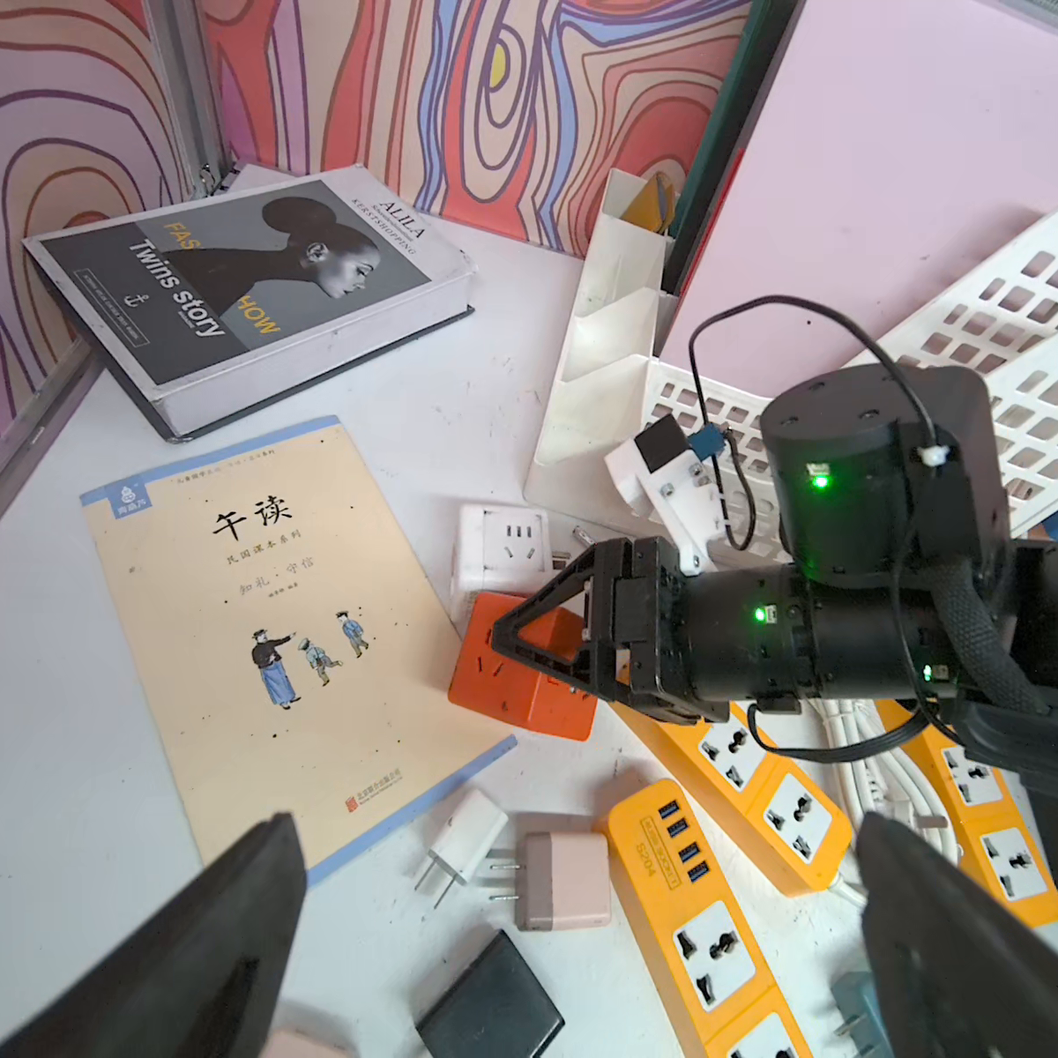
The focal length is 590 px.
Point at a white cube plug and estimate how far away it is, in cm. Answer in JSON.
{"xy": [505, 550], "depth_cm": 35.7}
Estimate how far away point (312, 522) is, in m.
0.393
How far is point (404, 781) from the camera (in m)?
0.326
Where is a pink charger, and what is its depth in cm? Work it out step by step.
Location: (562, 880)
Edge pixels: (517, 882), (610, 880)
Apparent size = sqrt((610 - 517)^2 + (882 - 880)^2) = 93 px
Physical size ≈ 4.8 cm
Distance from the camera = focal length * physical size / apparent size = 590 * 4.8 / 93 = 30.5 cm
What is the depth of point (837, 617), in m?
0.236
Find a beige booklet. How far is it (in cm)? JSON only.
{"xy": [273, 634], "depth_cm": 35.0}
